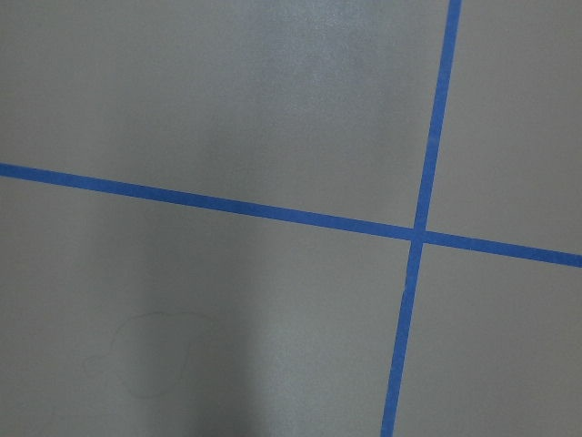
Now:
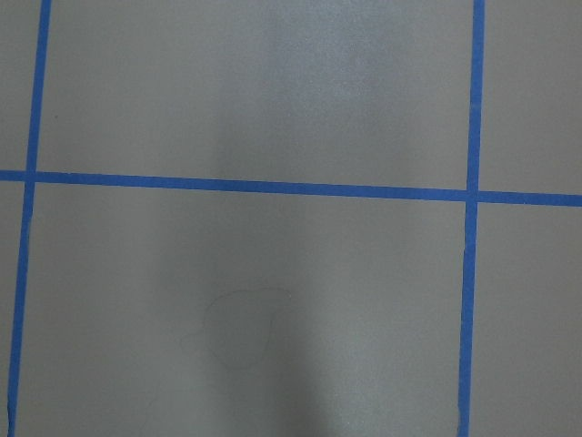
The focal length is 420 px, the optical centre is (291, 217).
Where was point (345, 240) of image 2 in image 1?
[278, 269]
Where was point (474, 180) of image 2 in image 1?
[422, 219]
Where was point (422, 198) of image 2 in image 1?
[366, 231]
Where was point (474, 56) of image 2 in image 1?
[438, 86]
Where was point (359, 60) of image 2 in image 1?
[316, 72]
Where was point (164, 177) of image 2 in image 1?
[81, 177]
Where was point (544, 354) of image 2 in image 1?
[470, 407]
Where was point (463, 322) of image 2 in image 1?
[393, 368]
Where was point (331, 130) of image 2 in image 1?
[277, 146]
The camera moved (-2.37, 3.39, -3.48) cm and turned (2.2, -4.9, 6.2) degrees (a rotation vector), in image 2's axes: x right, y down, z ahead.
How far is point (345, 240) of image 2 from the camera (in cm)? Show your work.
Same point in image 1: (278, 269)
Lens distortion: small
Corrected for the turn = (278, 269) rotated by (-2.2, 4.9, -6.2) degrees = (321, 285)
Disparity in y = 285 - 240 = 45 px
Pixels from centre = 285 - 217 = 68 px
Depth = (focal length * move down - pixels from centre * move ahead) / disparity = (420 * 3.39 - 68 * (-3.48)) / 45 = (1423.8 - (-236.64)) / 45 = 1660.44 / 45 = 36.9 cm
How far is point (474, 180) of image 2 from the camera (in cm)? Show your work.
Same point in image 1: (422, 219)
Lens distortion: small
Corrected for the turn = (422, 219) rotated by (-2.2, 4.9, -6.2) degrees = (463, 219)
Disparity in y = 219 - 180 = 39 px
Pixels from centre = 219 - 217 = 2 px
Depth = (focal length * move down - pixels from centre * move ahead) / disparity = (420 * 3.39 - 2 * (-3.48)) / 39 = (1423.8 - (-6.96)) / 39 = 1430.76 / 39 = 36.7 cm
